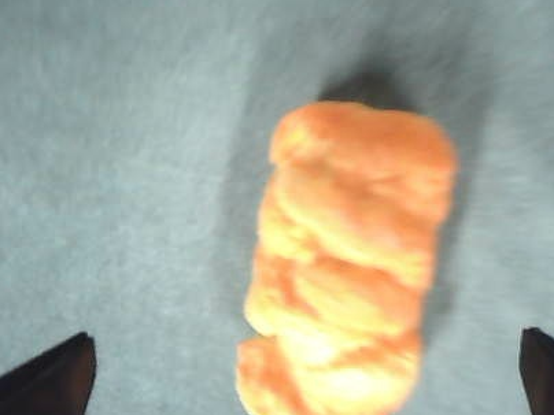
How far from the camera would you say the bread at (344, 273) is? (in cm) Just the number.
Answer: 18.6
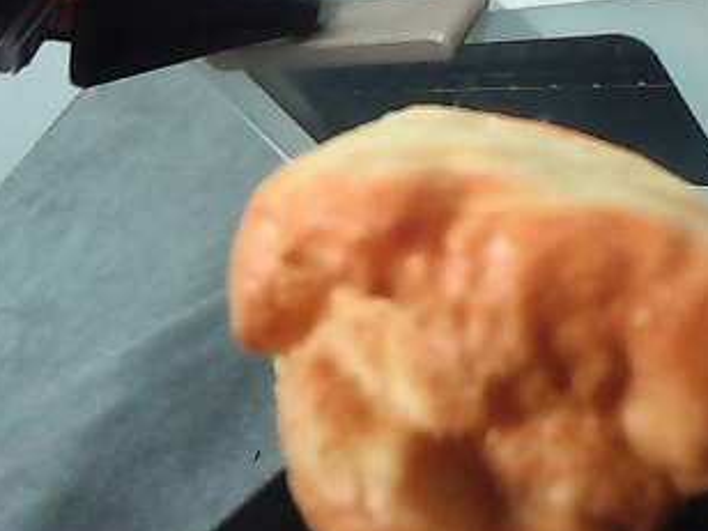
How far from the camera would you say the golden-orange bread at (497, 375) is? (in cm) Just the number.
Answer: 7.9
